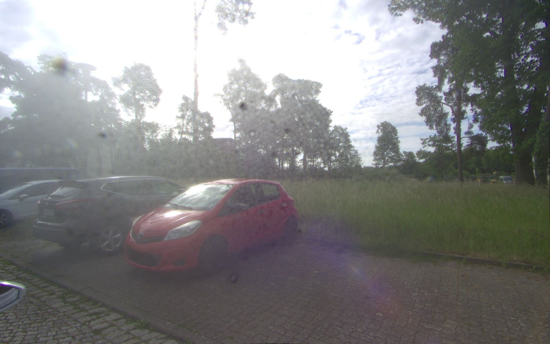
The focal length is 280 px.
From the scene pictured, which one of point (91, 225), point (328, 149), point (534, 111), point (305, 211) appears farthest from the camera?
point (328, 149)

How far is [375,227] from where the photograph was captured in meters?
6.51

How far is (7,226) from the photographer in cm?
919

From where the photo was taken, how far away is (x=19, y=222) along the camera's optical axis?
975 cm

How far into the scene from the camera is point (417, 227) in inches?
251

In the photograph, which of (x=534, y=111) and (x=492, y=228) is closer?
(x=492, y=228)

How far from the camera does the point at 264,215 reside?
18.6 feet

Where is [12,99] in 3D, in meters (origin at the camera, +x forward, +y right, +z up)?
(28.62, -26.75, 7.60)

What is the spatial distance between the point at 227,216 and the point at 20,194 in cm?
899

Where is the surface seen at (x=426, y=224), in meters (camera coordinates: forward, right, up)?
(6.32, 3.40, -1.01)

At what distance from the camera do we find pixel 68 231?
5.17 meters

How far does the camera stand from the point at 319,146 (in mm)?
49378

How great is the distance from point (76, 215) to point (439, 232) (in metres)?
7.26

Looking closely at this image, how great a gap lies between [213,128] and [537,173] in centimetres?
5928

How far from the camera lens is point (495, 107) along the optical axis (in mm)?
24138

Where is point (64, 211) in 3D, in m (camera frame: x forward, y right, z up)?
(5.27, -3.96, -0.62)

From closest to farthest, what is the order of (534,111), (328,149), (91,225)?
(91,225) → (534,111) → (328,149)

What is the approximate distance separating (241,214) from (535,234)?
18.9 ft

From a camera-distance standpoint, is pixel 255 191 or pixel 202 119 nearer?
pixel 255 191

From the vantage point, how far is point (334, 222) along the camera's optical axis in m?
7.14

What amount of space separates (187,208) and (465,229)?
18.6 feet

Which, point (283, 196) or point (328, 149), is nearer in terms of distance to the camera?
point (283, 196)

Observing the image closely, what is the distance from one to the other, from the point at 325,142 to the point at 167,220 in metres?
49.2
